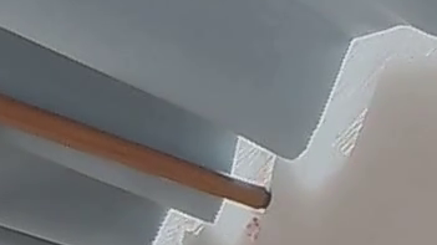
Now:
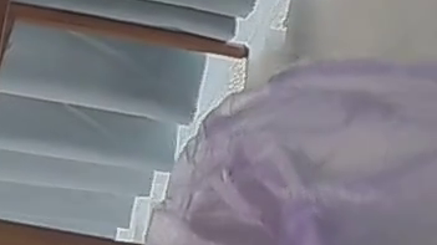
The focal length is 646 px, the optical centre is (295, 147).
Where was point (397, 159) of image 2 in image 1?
out of view
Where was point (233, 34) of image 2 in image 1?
out of view
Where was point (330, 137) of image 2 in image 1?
out of view
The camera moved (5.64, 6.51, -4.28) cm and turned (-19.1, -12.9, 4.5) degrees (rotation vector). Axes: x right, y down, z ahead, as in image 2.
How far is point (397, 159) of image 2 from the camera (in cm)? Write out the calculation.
Match in image 1: out of view, so can't triangulate
Depth: about 21.9 cm
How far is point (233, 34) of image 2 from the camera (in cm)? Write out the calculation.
Match in image 1: out of view, so can't triangulate
Depth: about 99.3 cm
